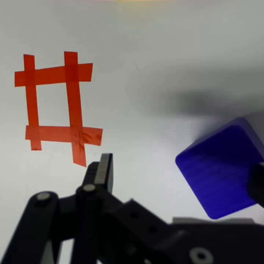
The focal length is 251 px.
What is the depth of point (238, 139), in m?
0.156
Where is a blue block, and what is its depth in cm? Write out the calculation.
Position in the image: (215, 172)
Edge pixels: (208, 134), (251, 205)
Span in pixels = √((251 - 208)² + (205 - 134)²) = 83 px
True span ≈ 5.1 cm
Depth = focal length × true span / span in pixels = 251 × 5.1 / 83 = 15.4 cm
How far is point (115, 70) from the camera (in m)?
0.242
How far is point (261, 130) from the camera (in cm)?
19.0
